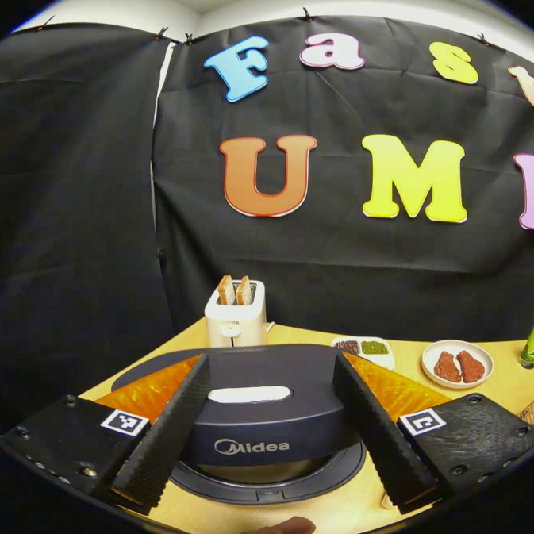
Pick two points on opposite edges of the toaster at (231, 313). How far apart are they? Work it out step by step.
True span ≈ 11.8 cm
Endpoints: (204, 314), (265, 313)
Span in the image = √((265 - 204)² + (314 - 313)²) = 61 px
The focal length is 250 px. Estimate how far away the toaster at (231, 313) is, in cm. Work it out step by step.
Depth = focal length · true span / span in the image = 250 · 11.8 / 61 = 48.4 cm
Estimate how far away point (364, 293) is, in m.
0.725
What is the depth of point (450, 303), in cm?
65.6
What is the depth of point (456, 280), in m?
0.639
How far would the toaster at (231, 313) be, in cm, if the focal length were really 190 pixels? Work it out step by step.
Depth = focal length · true span / span in the image = 190 · 11.8 / 61 = 36.8 cm
